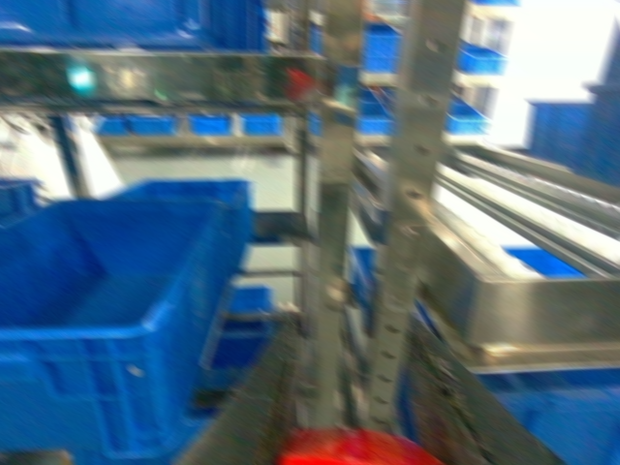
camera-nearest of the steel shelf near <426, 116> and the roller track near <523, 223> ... the steel shelf
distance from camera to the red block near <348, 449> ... 75 mm
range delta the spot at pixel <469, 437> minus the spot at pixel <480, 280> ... -273 mm
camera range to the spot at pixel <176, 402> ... 426 mm
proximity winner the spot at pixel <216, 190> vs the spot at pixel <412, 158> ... the spot at pixel <412, 158>
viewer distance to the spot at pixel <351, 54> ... 327 mm
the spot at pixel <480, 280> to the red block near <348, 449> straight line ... 300 mm
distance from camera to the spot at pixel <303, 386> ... 537 mm
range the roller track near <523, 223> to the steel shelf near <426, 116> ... 379 mm
